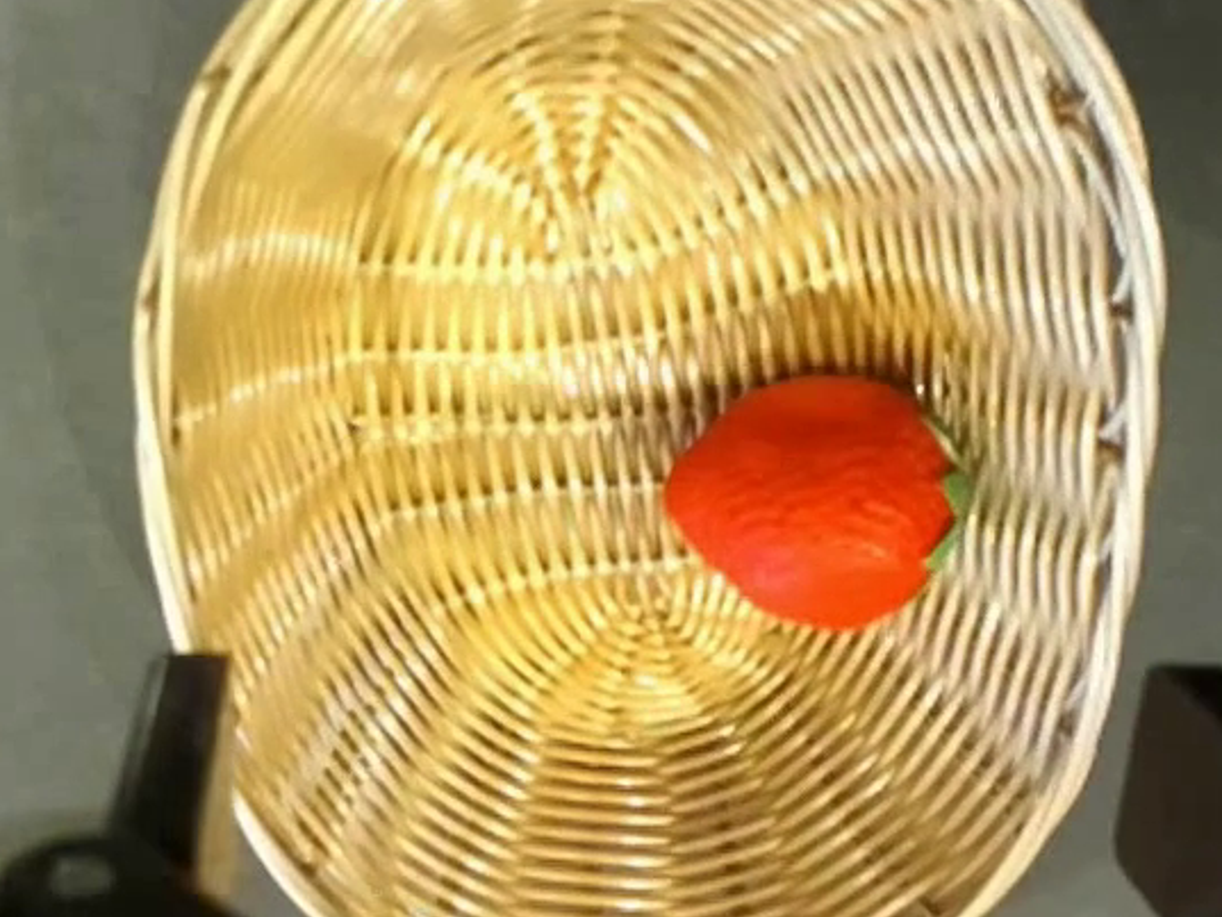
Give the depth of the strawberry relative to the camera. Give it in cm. 28.0
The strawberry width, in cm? 4.5
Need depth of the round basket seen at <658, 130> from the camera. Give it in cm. 28.8
